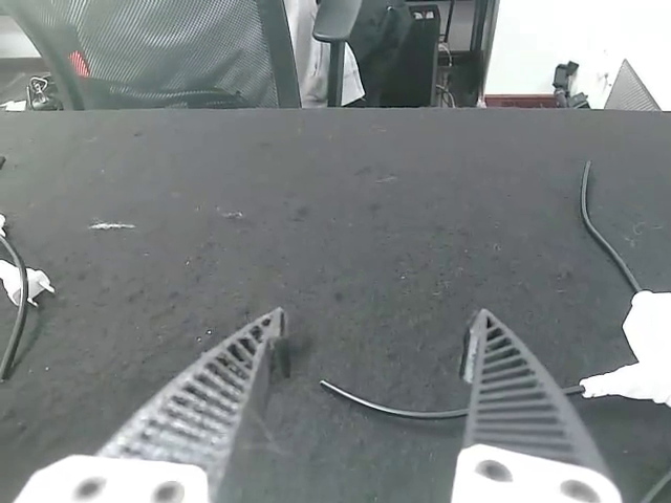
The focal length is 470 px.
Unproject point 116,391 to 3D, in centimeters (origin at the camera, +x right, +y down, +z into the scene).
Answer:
(-11.1, 7.7, 25.1)

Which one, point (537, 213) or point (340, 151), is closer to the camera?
point (537, 213)

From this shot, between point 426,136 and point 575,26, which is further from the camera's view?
point 575,26

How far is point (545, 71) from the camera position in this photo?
1.639 metres

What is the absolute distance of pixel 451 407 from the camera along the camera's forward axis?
0.741ft

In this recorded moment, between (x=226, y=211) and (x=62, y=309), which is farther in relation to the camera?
(x=226, y=211)

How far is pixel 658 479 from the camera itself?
0.640 ft

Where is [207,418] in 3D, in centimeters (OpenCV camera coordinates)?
(-2.3, 3.3, 9.0)

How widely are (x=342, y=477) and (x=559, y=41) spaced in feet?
5.649

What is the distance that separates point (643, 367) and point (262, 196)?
0.809 ft

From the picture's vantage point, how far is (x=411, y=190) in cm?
32.9

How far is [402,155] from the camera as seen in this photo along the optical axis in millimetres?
356

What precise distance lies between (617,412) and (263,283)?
192 mm

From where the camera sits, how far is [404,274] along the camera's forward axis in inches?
11.08

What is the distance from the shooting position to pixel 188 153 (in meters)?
0.391

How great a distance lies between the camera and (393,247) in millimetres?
296

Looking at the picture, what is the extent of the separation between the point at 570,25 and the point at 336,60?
1171mm
